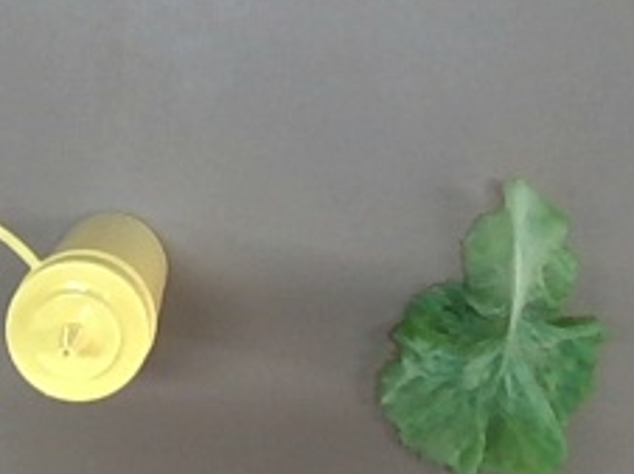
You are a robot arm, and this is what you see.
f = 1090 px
Q: Is the width of the green lettuce leaf at pixel <489, 374> above 0.08 meters? Write 1 for yes and 0 for no.
A: 1
Q: Can you tell me which is farther away, the yellow squeeze bottle at pixel <82, 312> or the green lettuce leaf at pixel <489, 374>?
A: green lettuce leaf
Q: Give me a length estimate for the green lettuce leaf at pixel <489, 374>. Answer in m. Leave out the unit.
A: 0.159
Q: Next, the distance between the green lettuce leaf at pixel <489, 374> and the yellow squeeze bottle at pixel <82, 312>. Answer in m. Leave out the unit.
A: 0.265
